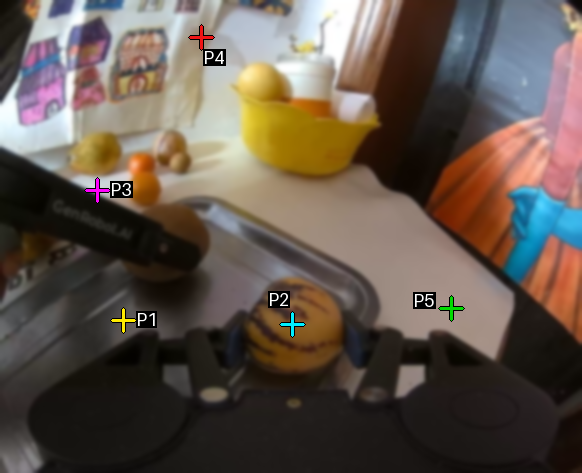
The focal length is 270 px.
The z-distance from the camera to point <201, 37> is 28.4 centimeters.
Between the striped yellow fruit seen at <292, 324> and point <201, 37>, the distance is 40.1 centimeters.
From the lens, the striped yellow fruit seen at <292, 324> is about 11.1 centimeters away.
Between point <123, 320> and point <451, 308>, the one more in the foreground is point <123, 320>.
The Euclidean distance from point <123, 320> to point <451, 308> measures 28.5 centimeters.
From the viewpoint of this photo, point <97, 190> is 24.9 centimeters away.
